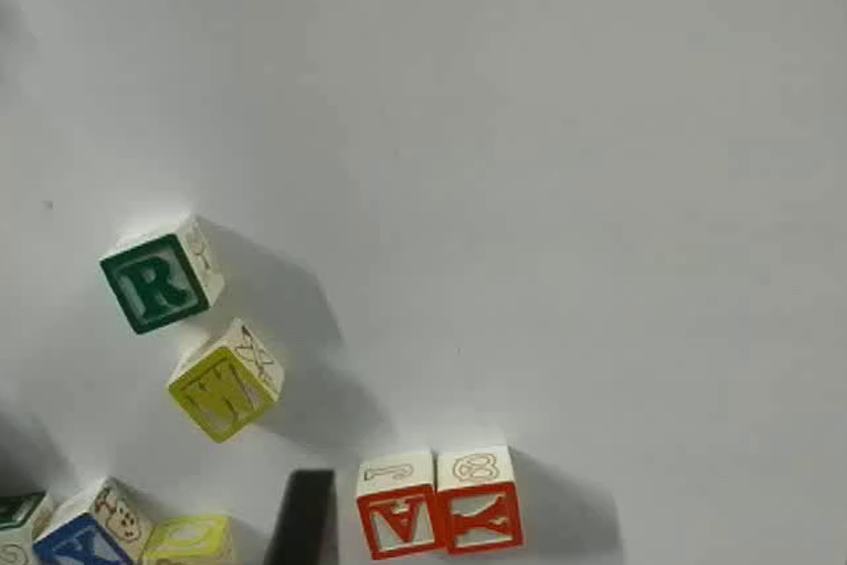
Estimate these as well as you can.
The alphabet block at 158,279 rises 2.9 cm from the work surface.
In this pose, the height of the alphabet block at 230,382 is 2.9 cm.
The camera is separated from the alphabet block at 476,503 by 38.4 cm.
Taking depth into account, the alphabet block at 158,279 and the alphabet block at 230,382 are 4.6 cm apart.
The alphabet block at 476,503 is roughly 3.2 cm across.
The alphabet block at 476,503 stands 2.6 cm high.
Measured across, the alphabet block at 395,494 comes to 3.0 cm.
